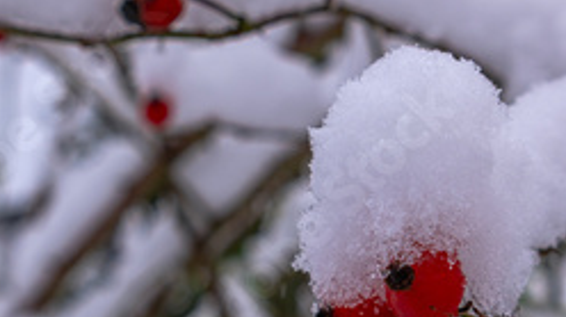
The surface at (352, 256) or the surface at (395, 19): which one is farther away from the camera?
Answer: surface at (395, 19)
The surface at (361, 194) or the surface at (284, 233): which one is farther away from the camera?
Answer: surface at (284, 233)
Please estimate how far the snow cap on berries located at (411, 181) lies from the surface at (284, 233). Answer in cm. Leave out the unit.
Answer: 21.7
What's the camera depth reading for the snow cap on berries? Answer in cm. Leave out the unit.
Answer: 12.2
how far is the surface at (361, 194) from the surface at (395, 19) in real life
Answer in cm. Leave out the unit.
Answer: 5.1
